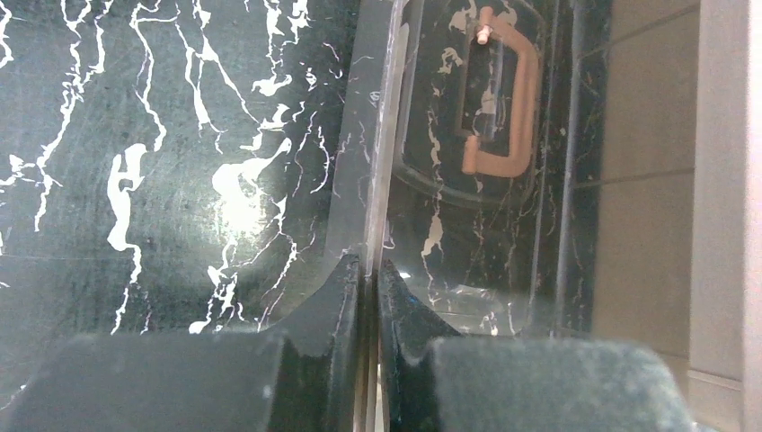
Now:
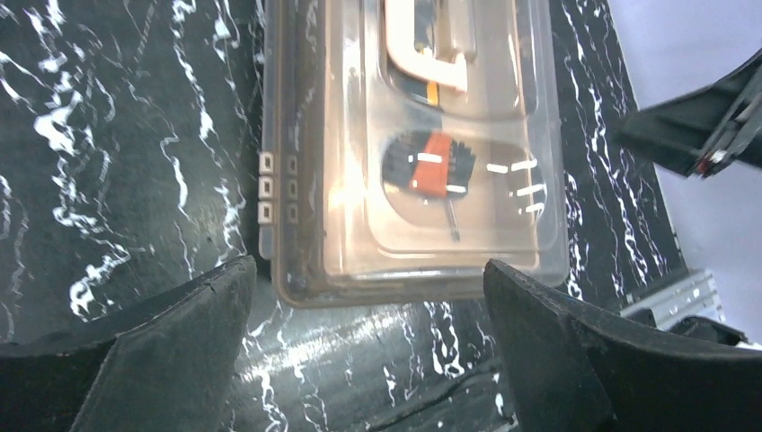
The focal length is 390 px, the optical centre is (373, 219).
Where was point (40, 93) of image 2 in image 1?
[239, 124]
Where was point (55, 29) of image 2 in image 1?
[292, 36]
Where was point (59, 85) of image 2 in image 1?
[269, 119]
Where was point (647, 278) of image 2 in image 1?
out of view
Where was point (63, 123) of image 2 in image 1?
[252, 181]
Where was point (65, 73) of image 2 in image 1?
[282, 104]
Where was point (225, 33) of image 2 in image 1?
[491, 111]
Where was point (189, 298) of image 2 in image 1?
on the gripper
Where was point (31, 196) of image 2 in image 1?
[165, 291]
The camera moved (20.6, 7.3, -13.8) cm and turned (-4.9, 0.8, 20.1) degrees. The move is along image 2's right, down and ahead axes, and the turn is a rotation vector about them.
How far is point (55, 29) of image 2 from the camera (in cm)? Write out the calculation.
Same point in image 1: (292, 36)
Lens distortion: small
Corrected for the turn = (292, 36) rotated by (4.9, -0.8, -20.1) degrees = (216, 36)
Disparity in x = 216 - 55 = 161 px
Pixels from centre = 216 - 373 = -157 px
Depth = (focal length * move right - pixels from centre * move ahead) / disparity = (390 * 20.6 - (-157) * (-13.8)) / 161 = (8034 - 2166.6) / 161 = 5867.4 / 161 = 36.4 cm
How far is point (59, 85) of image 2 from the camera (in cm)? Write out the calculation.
Same point in image 1: (269, 119)
Lens distortion: small
Corrected for the turn = (269, 119) rotated by (4.9, -0.8, -20.1) degrees = (226, 127)
Disparity in x = 226 - 59 = 167 px
Pixels from centre = 226 - 373 = -147 px
Depth = (focal length * move right - pixels from centre * move ahead) / disparity = (390 * 20.6 - (-147) * (-13.8)) / 167 = (8034 - 2028.6) / 167 = 6005.4 / 167 = 36.0 cm
